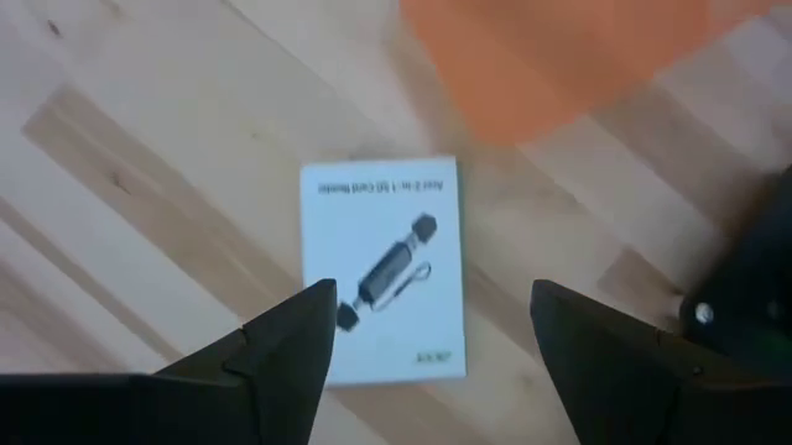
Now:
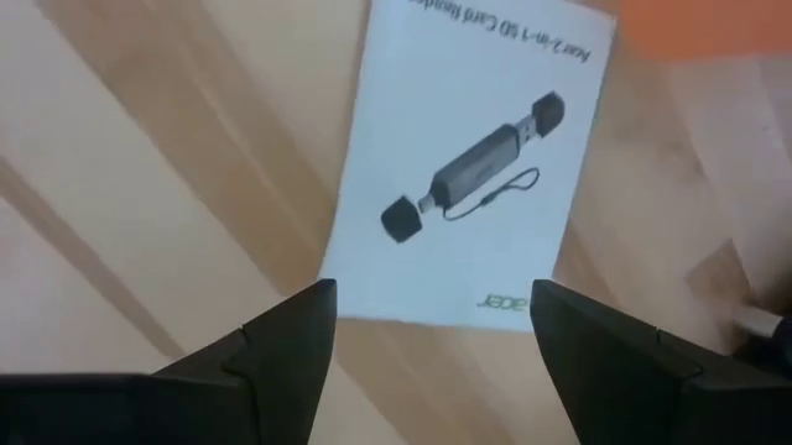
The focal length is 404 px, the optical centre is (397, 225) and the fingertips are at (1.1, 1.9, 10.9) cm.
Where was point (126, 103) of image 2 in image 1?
[188, 270]
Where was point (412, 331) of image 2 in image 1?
[368, 391]
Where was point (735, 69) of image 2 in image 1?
[578, 130]
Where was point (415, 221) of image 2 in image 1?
[353, 316]
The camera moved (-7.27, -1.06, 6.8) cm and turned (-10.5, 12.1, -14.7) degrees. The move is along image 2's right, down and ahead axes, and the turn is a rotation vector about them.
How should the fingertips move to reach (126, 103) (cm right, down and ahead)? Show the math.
Match in image 1: (188, 270)
Lens distortion: small
Without the rotation = (188, 270) rotated by (10.5, -12.1, 14.7) degrees = (67, 122)
Shift in x = 67 − 126 = -59 px
Pixels from centre = 67 − 397 = -330 px
Depth = (focal length × move right − pixels from centre × move ahead) ÷ shift = (404 × (-7.27) − (-330) × 6.8) ÷ (-59) = (-2937.08 − (-2244)) ÷ (-59) = -693.08 ÷ (-59) = 11.7 cm
Right of the camera = (x − centre x) × depth ÷ focal length = (126 − 397) × 11.7 ÷ 404 = -7.8 cm
Down from the camera = (y − centre y) × depth ÷ focal length = (103 − 225) × 11.7 ÷ 404 = -3.5 cm
Offset = (right, down, depth) − fingertips = (-7.8, -3.5, 11.7) − (1.1, 1.9, 10.9) = (-8.9, -5.4, 0.8) cm
Between the fingers? no
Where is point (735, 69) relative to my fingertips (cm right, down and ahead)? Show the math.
Match in image 1: (578, 130)
Lens distortion: small
Without the rotation = (578, 130) rotated by (10.5, -12.1, 14.7) degrees = (516, 97)
Shift in x = 516 − 735 = -219 px
Pixels from centre = 516 − 397 = 119 px
Depth = (focal length × move right − pixels from centre × move ahead) ÷ shift = (404 × (-7.27) − 119 × 6.8) ÷ (-219) = (-2937.08 − 809.2) ÷ (-219) = -3746.28 ÷ (-219) = 17.1 cm
Right of the camera ≈ 14.5 cm
Down from the camera ≈ -6.7 cm
Offset = (right, down, depth) − fingertips = (14.5, -6.7, 17.1) − (1.1, 1.9, 10.9) = (13.4, -8.6, 6.2) cm
Between the fingers? no
